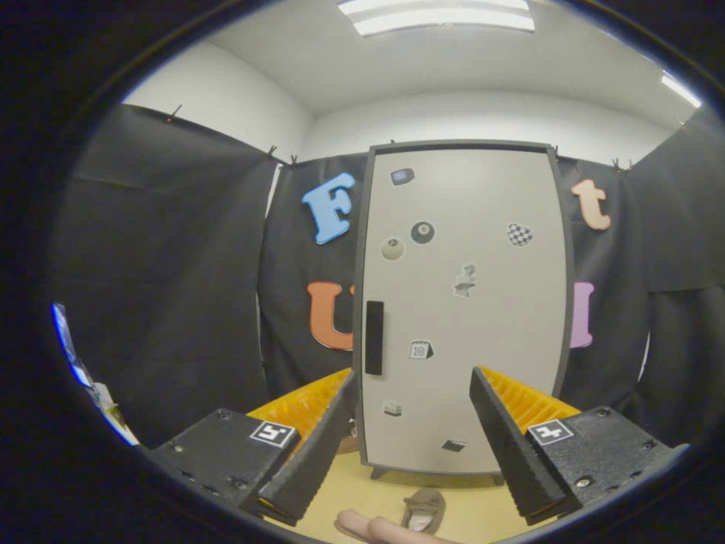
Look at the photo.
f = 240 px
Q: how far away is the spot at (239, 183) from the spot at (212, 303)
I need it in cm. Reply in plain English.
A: It comes to 64.8 centimetres.
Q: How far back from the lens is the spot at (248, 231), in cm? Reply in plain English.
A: Maybe 110.3 centimetres.
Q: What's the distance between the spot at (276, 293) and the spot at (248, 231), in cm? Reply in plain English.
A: About 37.8 centimetres.
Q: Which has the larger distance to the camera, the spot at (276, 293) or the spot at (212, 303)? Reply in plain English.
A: I think the spot at (276, 293).
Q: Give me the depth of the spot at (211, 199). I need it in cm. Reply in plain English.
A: It's roughly 88.1 centimetres from the lens.
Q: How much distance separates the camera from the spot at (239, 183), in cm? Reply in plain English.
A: The spot at (239, 183) sits about 101.1 centimetres away.
